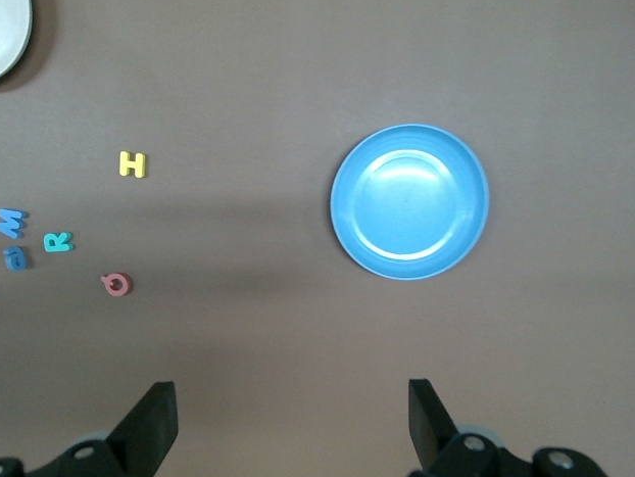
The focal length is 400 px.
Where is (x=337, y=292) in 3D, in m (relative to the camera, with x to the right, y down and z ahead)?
(0.027, 0.074, 0.543)

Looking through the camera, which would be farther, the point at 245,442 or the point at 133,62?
the point at 245,442

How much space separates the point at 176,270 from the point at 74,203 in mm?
162

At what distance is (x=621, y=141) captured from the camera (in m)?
0.499

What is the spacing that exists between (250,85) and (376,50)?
163 mm

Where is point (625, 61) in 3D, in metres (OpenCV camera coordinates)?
(0.380, -0.218, 0.484)

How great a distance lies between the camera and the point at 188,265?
1.777ft

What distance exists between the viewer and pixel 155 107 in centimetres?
50.8

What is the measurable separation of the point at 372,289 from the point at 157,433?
0.430 m

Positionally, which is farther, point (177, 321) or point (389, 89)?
point (177, 321)

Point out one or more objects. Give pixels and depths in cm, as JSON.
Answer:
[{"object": "blue plate", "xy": [409, 202], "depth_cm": 51.5}]

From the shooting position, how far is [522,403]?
1.849ft

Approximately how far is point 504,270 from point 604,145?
201 millimetres

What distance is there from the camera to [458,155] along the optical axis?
0.497 m

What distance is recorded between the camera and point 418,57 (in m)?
0.490

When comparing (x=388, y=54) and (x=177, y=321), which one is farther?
(x=177, y=321)

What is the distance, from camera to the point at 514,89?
0.493 m

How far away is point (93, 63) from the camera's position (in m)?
0.500
